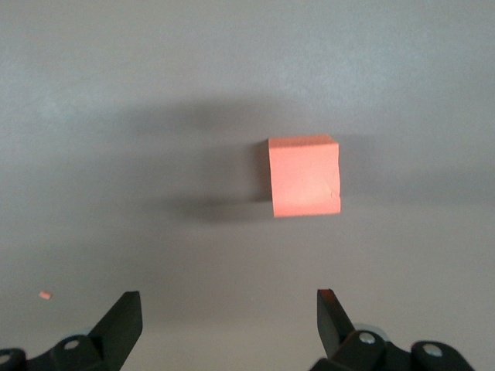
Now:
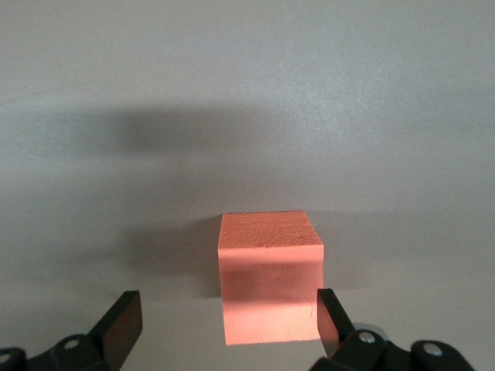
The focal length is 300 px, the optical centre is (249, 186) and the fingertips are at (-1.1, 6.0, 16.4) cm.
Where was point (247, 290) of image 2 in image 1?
[289, 176]
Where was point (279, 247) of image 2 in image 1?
[309, 146]
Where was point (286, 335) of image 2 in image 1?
[314, 209]
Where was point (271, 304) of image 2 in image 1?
[303, 186]
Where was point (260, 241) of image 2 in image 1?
[296, 144]
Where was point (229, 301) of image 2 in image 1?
[278, 183]
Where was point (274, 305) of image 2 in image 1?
[308, 187]
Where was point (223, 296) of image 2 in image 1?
[272, 181]
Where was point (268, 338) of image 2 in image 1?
[302, 212]
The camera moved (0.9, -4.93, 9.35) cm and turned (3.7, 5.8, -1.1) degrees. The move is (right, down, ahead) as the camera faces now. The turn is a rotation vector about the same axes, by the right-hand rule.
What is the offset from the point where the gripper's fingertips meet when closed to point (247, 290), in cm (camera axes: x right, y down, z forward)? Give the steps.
In image 1: (289, 176)
Lens distortion: small
Corrected for the turn = (289, 176) rotated by (-3.7, -5.8, 1.1) degrees = (258, 196)
Parallax in y = 196 - 290 = -94 px
Pixels from centre = 196 - 186 = 10 px
Depth = (focal length * move down - pixels from centre * move ahead) / parallax = (300 * (-4.93) - 10 * 9.35) / (-94) = (-1479 - 93.5) / (-94) = -1572.5 / (-94) = 16.7 cm
Right of the camera = (x - centre x) * depth / focal length = (247 - 249) * 16.7 / 300 = -0.1 cm
Down from the camera = (y - centre y) * depth / focal length = (290 - 186) * 16.7 / 300 = 5.8 cm
From the fingertips = (right, down, depth) - fingertips = (-0.1, 5.8, 16.7) - (-1.1, 6.0, 16.4) = (1.0, -0.2, 0.3) cm
Between the fingers? yes
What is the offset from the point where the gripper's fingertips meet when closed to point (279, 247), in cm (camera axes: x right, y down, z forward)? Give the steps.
In image 1: (309, 146)
Lens distortion: small
Corrected for the turn = (309, 146) rotated by (-3.7, -5.8, 1.1) degrees = (278, 167)
Parallax in y = 167 - 247 = -80 px
Pixels from centre = 167 - 186 = -19 px
Depth = (focal length * move down - pixels from centre * move ahead) / parallax = (300 * (-4.93) - (-19) * 9.35) / (-80) = (-1479 - (-177.65)) / (-80) = -1301.35 / (-80) = 16.3 cm
Right of the camera = (x - centre x) * depth / focal length = (279 - 249) * 16.3 / 300 = 1.6 cm
Down from the camera = (y - centre y) * depth / focal length = (247 - 186) * 16.3 / 300 = 3.3 cm
From the fingertips = (right, down, depth) - fingertips = (1.6, 3.3, 16.3) - (-1.1, 6.0, 16.4) = (2.7, -2.7, -0.1) cm
Between the fingers? no
